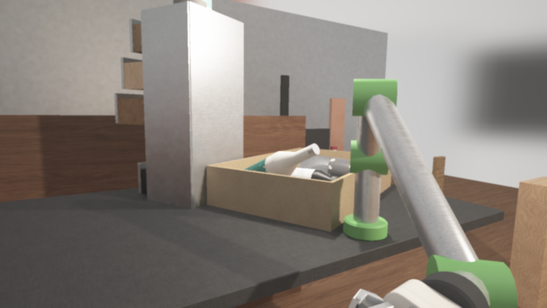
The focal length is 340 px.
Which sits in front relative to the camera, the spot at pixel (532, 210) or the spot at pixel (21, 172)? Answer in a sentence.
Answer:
Of the spot at pixel (532, 210) and the spot at pixel (21, 172), the shallower in depth is the spot at pixel (21, 172).
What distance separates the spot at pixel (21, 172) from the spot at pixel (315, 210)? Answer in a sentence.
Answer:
The real-world distance between the spot at pixel (21, 172) and the spot at pixel (315, 210) is approximately 106.2 centimetres.
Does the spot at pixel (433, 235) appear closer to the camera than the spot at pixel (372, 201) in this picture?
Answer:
yes
